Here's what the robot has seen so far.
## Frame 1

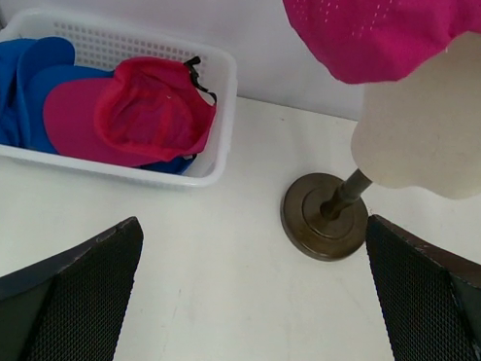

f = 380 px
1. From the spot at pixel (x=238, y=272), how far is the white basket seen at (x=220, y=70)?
33.1 centimeters
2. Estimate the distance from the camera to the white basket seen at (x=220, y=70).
64.2 centimeters
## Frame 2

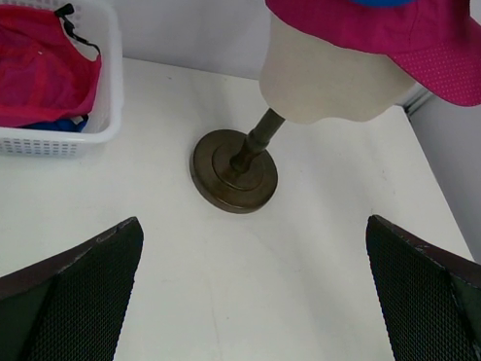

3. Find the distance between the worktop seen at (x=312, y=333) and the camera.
57.5 centimeters
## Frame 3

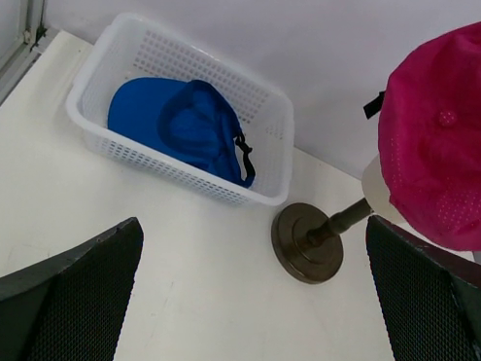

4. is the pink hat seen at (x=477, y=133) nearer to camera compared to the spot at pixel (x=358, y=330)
Yep
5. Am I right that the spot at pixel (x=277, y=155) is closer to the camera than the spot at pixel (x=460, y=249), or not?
Nope
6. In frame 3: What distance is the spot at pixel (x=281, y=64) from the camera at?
69.8 centimeters
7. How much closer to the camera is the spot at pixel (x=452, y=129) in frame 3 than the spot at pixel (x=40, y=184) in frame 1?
28.3 centimeters
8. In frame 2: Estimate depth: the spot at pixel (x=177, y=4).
62.4 centimeters
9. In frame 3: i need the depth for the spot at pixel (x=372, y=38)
63.0 centimeters
